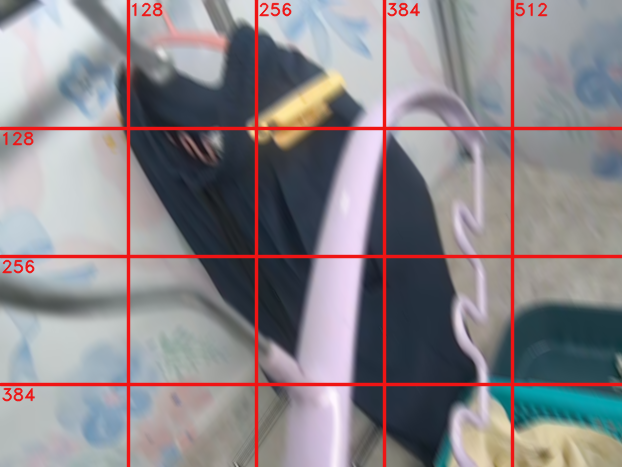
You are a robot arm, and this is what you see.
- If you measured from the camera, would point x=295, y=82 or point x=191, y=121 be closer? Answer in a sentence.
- Looking at point x=295, y=82 and point x=191, y=121, the camera sits closer to point x=295, y=82.
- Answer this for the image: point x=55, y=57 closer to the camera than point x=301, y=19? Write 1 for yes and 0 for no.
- 1
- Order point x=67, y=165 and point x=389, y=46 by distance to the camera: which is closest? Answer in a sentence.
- Of point x=67, y=165 and point x=389, y=46, the camera is closer to point x=67, y=165.
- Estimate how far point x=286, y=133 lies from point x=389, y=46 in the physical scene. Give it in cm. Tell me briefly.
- Point x=389, y=46 and point x=286, y=133 are 60.6cm apart.
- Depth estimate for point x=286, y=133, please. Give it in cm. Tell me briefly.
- The distance between the lens and point x=286, y=133 is 34.8cm.
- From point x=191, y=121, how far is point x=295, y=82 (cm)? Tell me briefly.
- The distance separating point x=191, y=121 and point x=295, y=82 is roughly 19.7cm.
